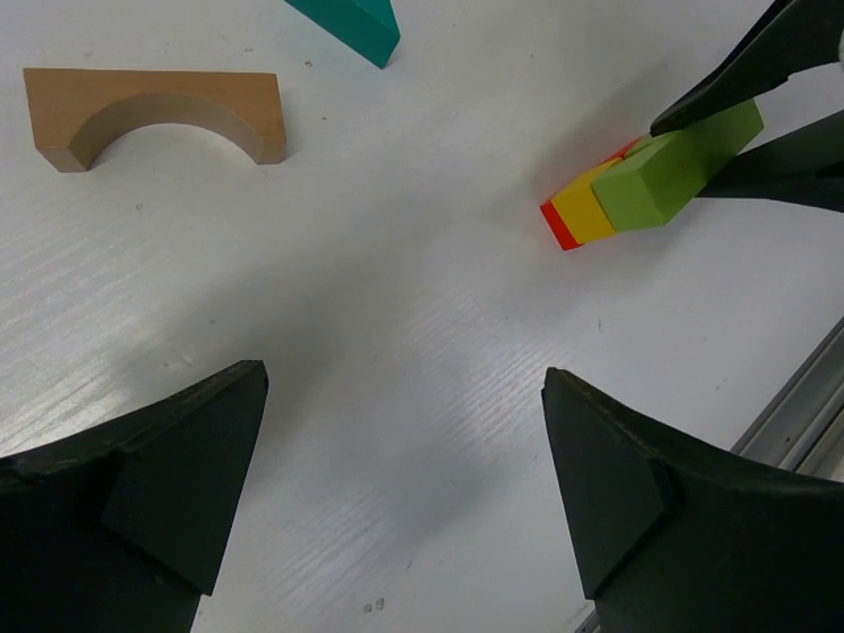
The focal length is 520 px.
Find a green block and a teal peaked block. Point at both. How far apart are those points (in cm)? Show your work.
Green block: pixel (666, 170), depth ≈ 19.4 cm
Teal peaked block: pixel (364, 25), depth ≈ 20.1 cm
Offset in the image plane ≈ 12.9 cm
Depth offset = 20.1 − 19.4 = 0.7 cm
Total distance = √(offset in the image plane² + depth offset²) = √(12.9² + 0.7²) = 12.9 cm
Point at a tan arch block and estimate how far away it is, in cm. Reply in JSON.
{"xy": [81, 108], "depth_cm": 15.8}
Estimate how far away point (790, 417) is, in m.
0.31
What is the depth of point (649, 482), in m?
0.08
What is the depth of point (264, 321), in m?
0.20
